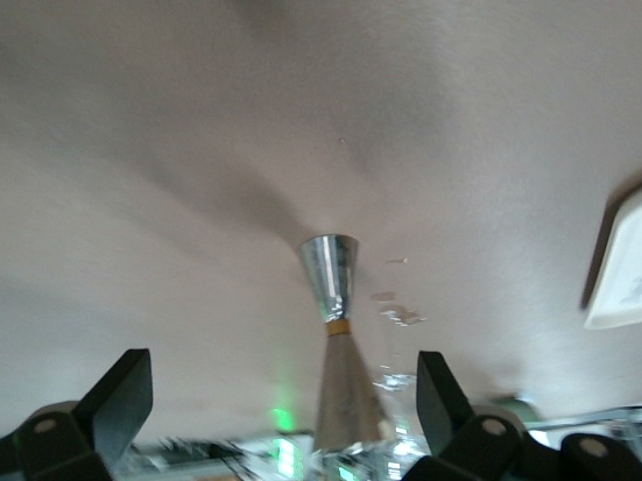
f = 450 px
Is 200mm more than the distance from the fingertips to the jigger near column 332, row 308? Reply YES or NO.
YES
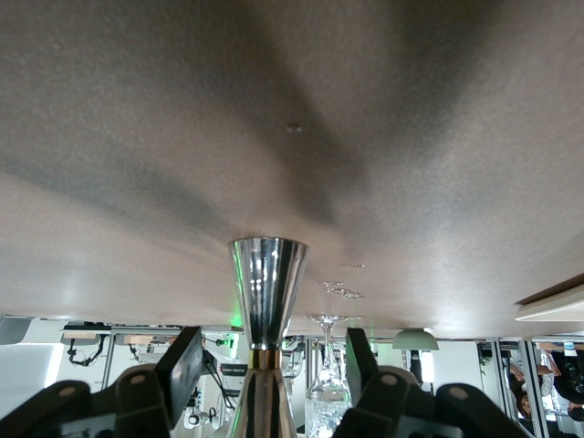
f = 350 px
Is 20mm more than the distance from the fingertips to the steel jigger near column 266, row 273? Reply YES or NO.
NO
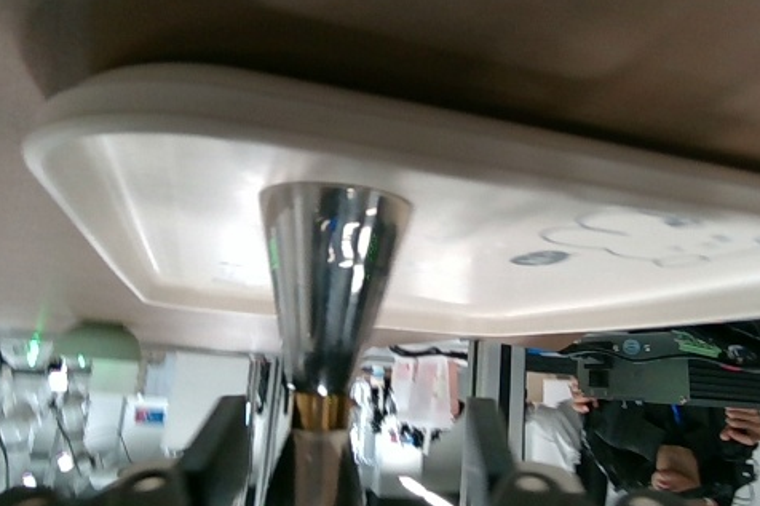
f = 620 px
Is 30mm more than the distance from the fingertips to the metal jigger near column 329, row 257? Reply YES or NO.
NO
